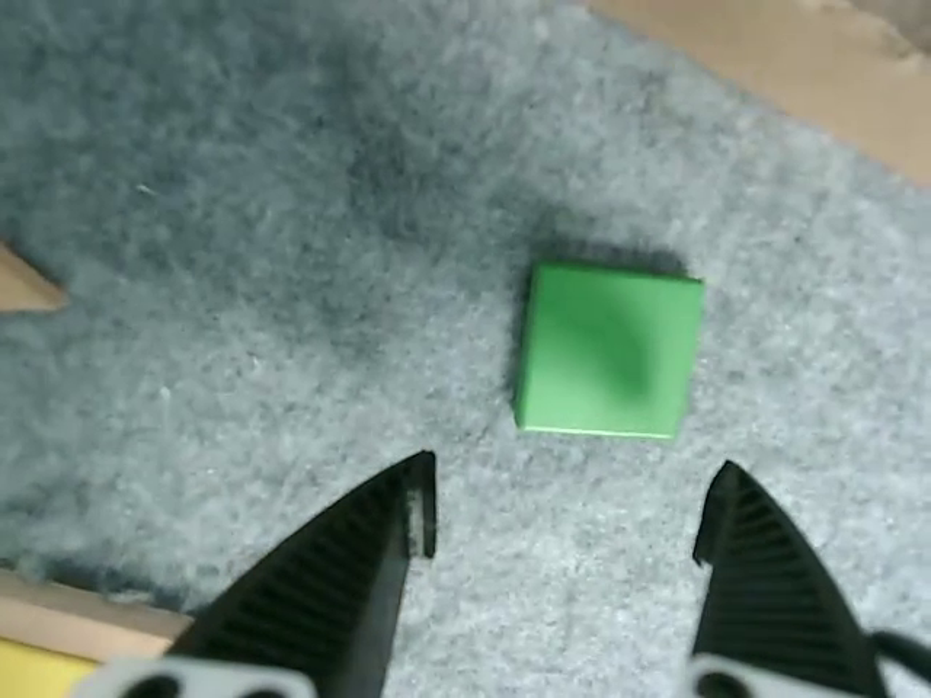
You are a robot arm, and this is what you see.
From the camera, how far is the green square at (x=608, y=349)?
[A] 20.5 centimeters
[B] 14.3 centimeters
[B] 14.3 centimeters
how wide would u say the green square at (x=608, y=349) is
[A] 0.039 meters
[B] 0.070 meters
[A] 0.039 meters
